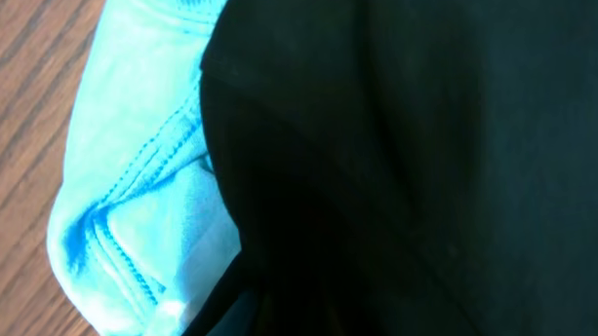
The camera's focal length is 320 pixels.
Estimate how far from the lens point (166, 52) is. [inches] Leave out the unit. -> 4.1
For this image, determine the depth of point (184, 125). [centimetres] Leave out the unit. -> 10.4
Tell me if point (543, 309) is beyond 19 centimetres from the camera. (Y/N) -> N
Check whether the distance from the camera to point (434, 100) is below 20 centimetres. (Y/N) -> Y
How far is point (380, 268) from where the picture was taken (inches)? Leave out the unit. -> 4.2
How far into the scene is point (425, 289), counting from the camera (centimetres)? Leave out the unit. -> 10.7
